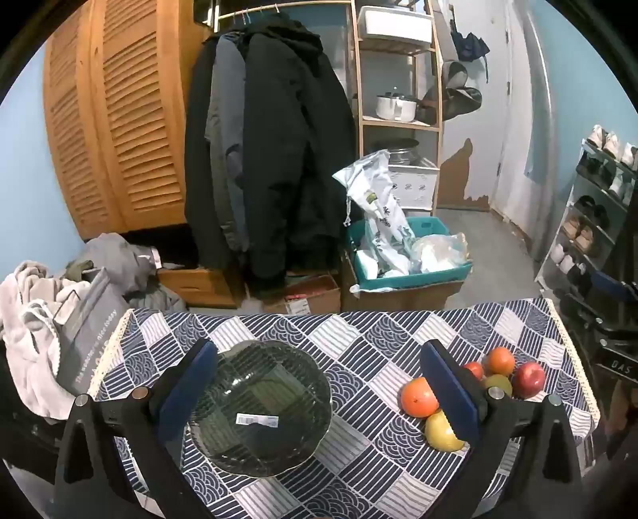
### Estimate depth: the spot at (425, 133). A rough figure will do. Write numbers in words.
ninety centimetres

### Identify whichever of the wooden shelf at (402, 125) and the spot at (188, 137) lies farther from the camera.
the wooden shelf at (402, 125)

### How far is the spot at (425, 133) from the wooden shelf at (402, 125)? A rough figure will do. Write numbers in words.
thirty-two centimetres

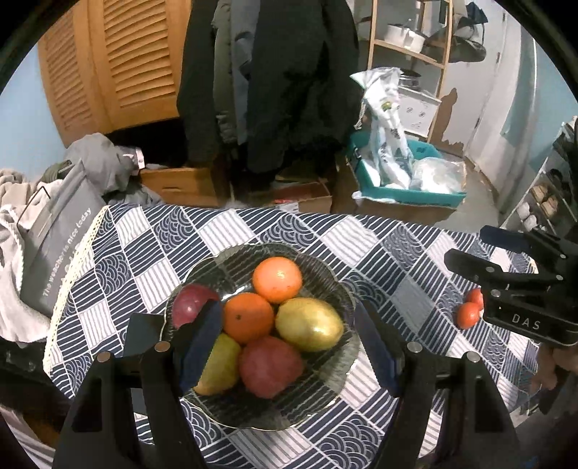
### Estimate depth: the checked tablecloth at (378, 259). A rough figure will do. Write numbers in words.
thirty-three centimetres

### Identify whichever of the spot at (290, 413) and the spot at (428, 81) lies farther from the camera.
the spot at (428, 81)

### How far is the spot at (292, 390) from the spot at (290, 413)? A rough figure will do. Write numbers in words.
three centimetres

